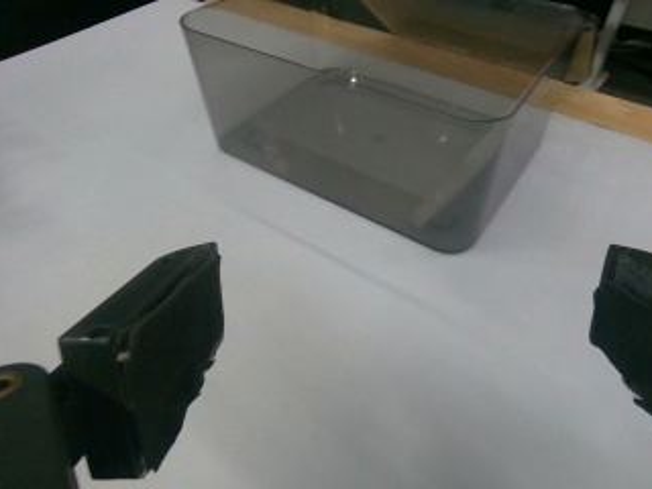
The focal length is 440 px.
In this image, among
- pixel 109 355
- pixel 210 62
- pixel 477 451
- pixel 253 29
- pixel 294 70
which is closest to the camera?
pixel 109 355

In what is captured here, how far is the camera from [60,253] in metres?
0.299

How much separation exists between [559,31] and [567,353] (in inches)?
8.98

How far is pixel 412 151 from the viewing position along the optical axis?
0.775 feet

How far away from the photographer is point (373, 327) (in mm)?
247

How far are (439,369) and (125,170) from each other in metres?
0.277

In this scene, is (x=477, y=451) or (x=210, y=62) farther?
(x=210, y=62)

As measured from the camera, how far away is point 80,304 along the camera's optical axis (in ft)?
0.887

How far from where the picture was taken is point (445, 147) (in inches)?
8.69

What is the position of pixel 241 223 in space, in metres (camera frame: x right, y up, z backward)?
(-0.057, 0.015, -0.308)

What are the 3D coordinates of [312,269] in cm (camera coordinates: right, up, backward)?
(-0.7, -1.6, -27.7)

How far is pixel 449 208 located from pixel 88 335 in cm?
21.5

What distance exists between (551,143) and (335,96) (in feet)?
0.673

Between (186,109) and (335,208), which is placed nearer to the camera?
(335,208)

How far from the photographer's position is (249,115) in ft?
1.008

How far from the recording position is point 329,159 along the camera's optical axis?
28.7 centimetres

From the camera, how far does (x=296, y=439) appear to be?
210 mm
